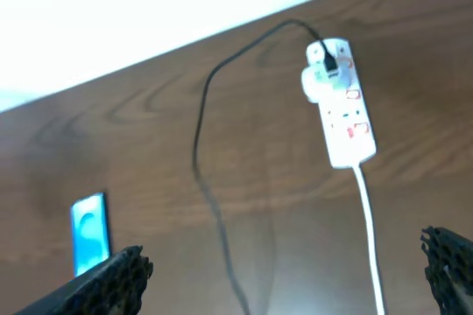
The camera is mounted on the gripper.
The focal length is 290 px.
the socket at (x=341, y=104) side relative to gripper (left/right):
Right.
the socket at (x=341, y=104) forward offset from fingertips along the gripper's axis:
343mm.
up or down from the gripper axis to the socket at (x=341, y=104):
Down.
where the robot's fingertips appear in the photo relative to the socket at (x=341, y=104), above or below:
Below.
